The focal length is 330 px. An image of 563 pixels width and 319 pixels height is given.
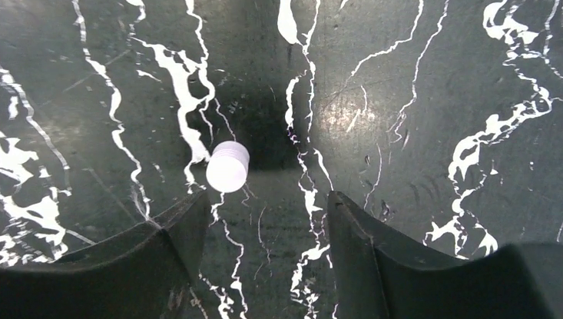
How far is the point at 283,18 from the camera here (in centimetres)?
15.4

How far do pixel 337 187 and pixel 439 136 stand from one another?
63 mm

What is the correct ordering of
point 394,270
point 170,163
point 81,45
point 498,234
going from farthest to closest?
1. point 498,234
2. point 170,163
3. point 81,45
4. point 394,270

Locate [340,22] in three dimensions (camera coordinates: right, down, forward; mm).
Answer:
(28, -64, 156)

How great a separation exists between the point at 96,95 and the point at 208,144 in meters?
0.059

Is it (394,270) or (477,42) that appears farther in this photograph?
(477,42)

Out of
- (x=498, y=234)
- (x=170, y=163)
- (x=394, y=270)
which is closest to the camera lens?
(x=394, y=270)

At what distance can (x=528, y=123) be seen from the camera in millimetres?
182

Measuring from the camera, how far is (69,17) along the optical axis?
0.149 meters

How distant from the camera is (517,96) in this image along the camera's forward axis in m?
0.175

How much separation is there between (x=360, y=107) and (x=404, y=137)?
0.032 meters

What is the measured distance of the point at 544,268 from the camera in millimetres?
32

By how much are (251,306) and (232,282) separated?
2.6 cm

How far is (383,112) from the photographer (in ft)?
0.576

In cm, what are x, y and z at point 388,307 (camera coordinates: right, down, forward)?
(2.1, 2.9, 6.5)

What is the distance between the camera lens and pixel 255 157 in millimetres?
183

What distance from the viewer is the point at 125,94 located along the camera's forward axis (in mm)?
165

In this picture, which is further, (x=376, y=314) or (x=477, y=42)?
(x=477, y=42)

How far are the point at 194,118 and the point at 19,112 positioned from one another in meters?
0.087

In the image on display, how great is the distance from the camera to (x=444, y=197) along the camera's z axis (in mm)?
200

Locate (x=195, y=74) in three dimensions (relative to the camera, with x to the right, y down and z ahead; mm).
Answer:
(-42, -41, 163)

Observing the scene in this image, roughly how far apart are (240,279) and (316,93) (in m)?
0.131

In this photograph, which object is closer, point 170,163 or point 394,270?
point 394,270
